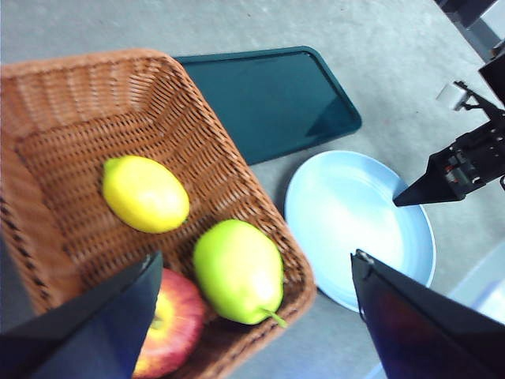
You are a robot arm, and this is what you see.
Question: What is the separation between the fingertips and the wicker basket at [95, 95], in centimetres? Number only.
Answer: 29.5

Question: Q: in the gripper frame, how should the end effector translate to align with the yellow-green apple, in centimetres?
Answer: 1.5 to the left, 8.0 down

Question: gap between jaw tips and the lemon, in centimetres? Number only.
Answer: 18.4

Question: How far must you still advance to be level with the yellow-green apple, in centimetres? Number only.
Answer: 11.7

